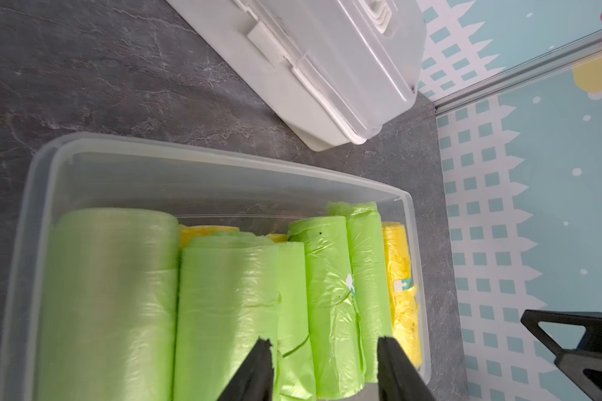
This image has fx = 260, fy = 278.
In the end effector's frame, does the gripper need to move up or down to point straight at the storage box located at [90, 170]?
up
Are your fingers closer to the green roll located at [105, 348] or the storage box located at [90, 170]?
the green roll
